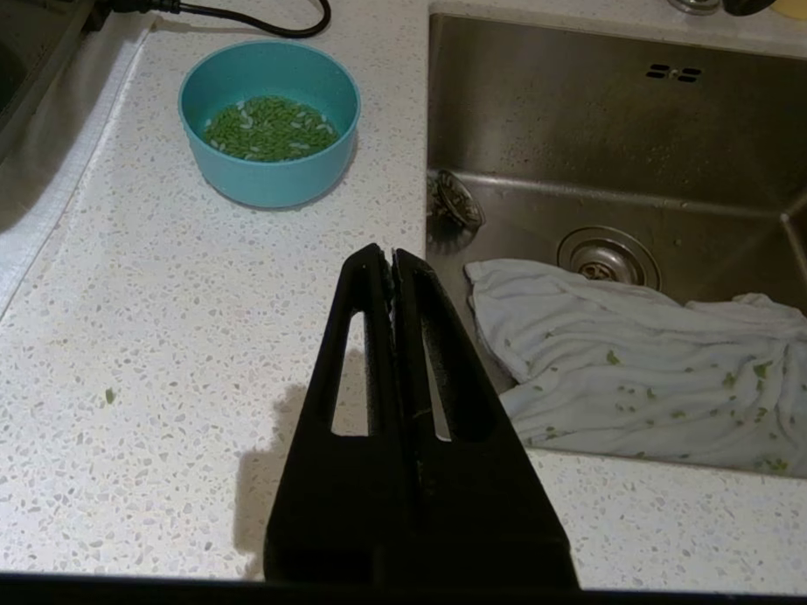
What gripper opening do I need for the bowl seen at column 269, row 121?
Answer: Close to 10.7 centimetres.
